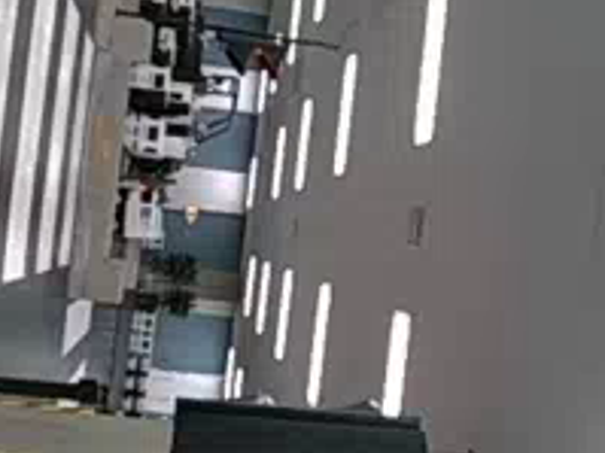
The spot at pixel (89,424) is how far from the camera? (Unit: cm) 290.2
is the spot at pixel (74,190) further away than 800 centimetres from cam no
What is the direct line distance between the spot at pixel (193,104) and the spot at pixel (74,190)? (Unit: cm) 394.1
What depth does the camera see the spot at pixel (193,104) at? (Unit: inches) 394.9
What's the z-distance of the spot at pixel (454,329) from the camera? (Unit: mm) 3831
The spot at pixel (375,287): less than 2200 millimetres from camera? no
